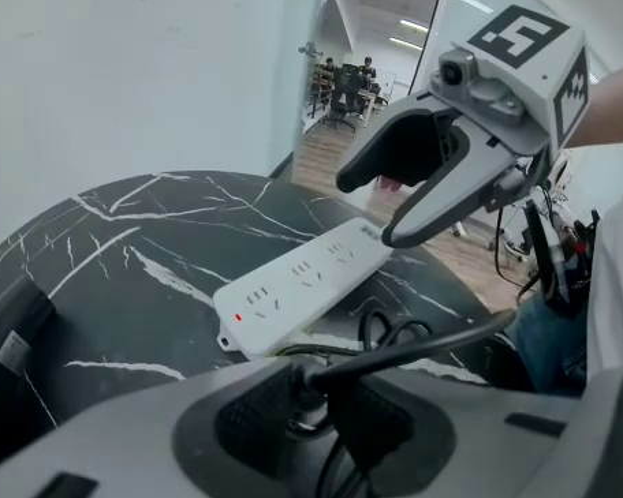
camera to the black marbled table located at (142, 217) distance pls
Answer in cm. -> ~20.9 cm
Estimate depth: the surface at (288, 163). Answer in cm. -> ~197.4 cm
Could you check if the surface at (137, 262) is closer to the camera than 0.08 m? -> no
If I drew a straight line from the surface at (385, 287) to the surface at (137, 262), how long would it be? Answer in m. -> ~0.252 m
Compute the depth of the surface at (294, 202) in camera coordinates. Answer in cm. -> ~27.9 cm
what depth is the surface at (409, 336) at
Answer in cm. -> ~16.8 cm
